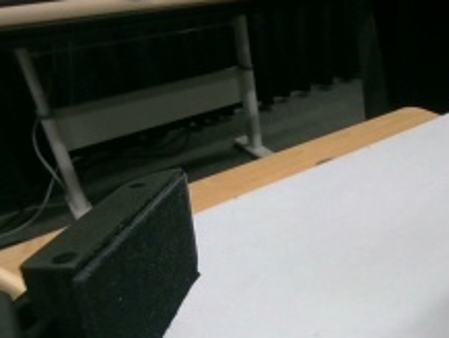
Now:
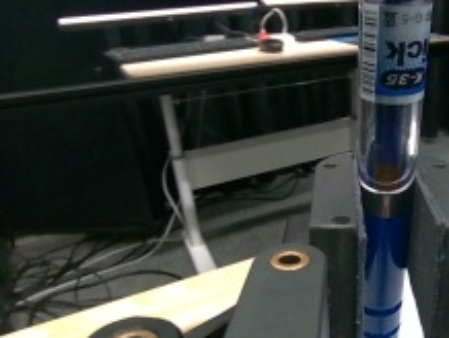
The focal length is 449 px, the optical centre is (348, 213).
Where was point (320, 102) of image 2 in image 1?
[206, 51]
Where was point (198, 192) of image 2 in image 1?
[79, 153]
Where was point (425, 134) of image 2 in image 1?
[320, 82]
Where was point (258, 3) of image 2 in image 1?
out of view
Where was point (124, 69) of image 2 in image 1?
out of view
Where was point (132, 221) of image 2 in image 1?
[3, 189]
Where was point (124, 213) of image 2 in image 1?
out of view
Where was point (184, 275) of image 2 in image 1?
hidden
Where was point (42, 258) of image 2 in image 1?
out of view
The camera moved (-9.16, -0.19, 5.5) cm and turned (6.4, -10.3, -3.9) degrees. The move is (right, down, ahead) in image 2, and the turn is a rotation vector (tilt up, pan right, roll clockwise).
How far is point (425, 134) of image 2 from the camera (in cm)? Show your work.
Match in image 1: (320, 82)
Lens distortion: small
Corrected for the turn = (320, 82) rotated by (-6.4, 10.3, 3.9) degrees = (408, 136)
Shift in x = 408 - 425 = -17 px
Pixels from centre = 408 - 348 = 60 px
Depth = (focal length * move right - pixels from centre * move ahead) / shift = (449 * (-9.16) - 60 * 5.5) / (-17) = (-4112.84 - 330) / (-17) = -4442.84 / (-17) = 261.3 cm
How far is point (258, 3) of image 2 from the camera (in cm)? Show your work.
Match in image 1: out of view, so can't triangulate
Depth: about 152.4 cm
